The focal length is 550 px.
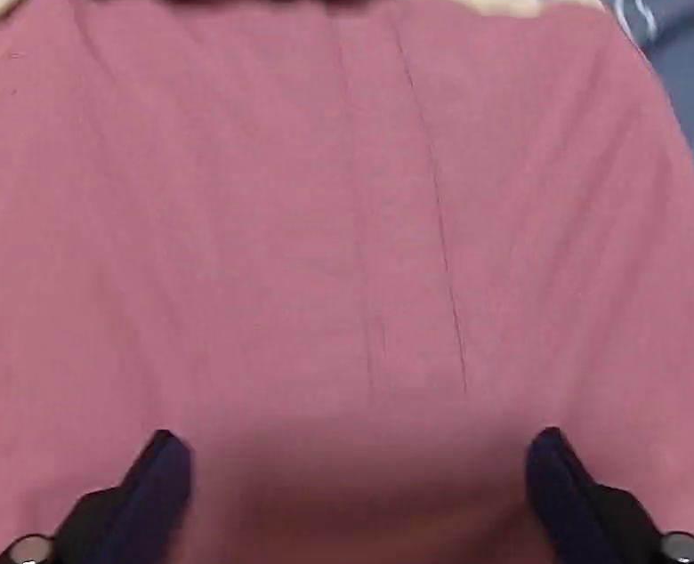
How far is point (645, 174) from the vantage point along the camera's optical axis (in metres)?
0.133

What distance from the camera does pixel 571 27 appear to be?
171mm

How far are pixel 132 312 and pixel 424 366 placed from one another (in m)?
0.060

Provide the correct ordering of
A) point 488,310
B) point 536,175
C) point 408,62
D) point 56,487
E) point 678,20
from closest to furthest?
point 56,487 → point 488,310 → point 536,175 → point 408,62 → point 678,20

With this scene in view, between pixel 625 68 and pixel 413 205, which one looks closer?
pixel 413 205

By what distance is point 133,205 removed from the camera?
0.119 meters

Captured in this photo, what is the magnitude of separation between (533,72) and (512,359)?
3.84 inches

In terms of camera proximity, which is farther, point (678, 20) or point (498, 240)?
point (678, 20)

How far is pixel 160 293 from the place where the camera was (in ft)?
0.357

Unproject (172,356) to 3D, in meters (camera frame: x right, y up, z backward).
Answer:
(-0.034, -0.014, -0.102)

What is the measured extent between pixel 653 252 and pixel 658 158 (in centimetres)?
3.5

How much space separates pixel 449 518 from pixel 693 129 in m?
0.183

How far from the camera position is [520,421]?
99 mm

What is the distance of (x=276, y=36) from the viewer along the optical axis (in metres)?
0.154

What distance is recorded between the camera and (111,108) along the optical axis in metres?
0.136

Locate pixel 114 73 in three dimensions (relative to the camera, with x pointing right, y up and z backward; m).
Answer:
(-0.069, 0.062, -0.143)

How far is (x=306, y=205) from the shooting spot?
122mm

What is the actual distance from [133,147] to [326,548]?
0.104 meters

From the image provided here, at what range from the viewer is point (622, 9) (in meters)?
0.210

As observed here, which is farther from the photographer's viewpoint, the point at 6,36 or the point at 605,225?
the point at 6,36

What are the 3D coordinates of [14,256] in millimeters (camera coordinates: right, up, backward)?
(-77, 6, -110)

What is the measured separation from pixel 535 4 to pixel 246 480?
18.9 cm

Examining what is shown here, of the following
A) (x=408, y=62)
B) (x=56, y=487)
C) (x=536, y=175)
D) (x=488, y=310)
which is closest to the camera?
(x=56, y=487)
